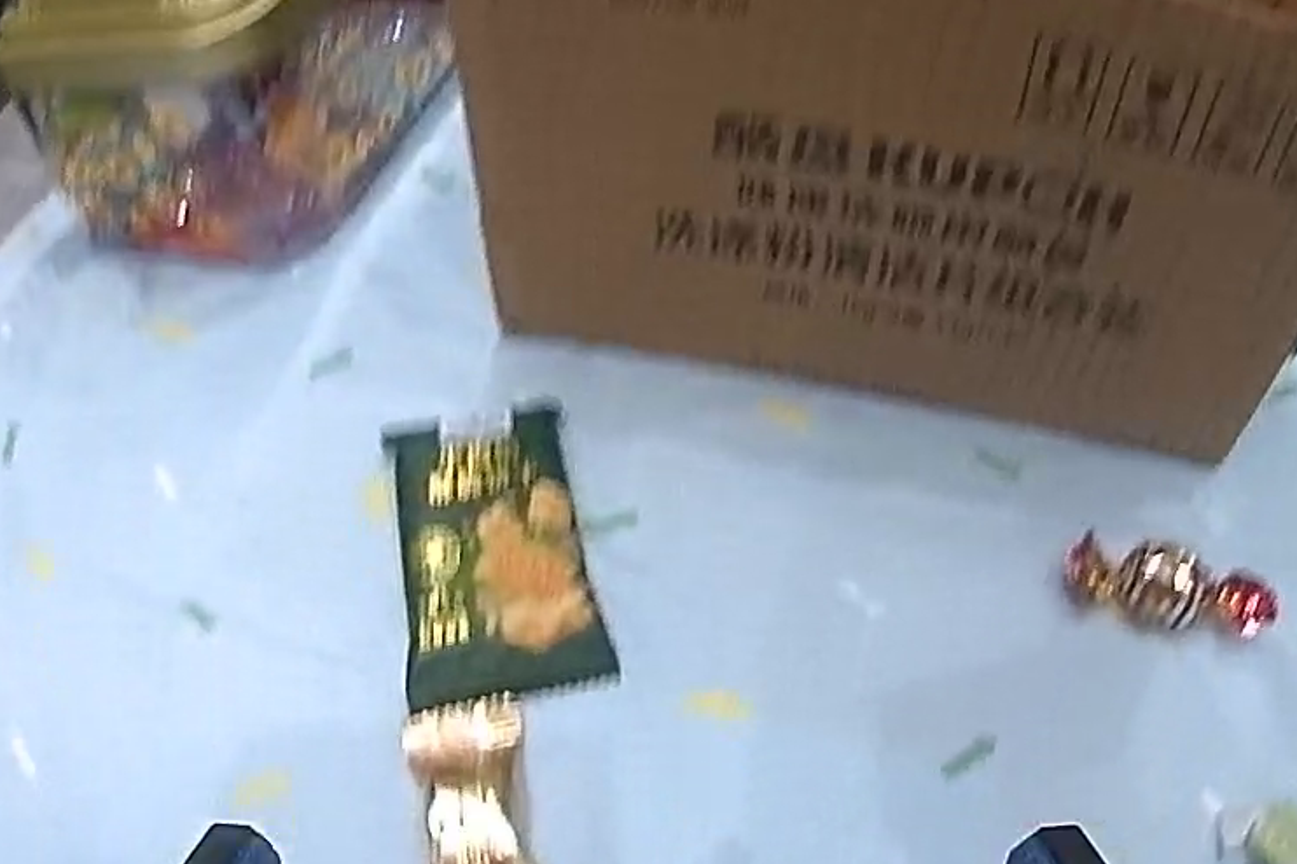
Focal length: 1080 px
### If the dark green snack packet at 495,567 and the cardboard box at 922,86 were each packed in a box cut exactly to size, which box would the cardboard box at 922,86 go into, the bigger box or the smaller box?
The bigger box

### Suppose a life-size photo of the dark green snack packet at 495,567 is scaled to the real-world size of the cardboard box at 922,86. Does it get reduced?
No

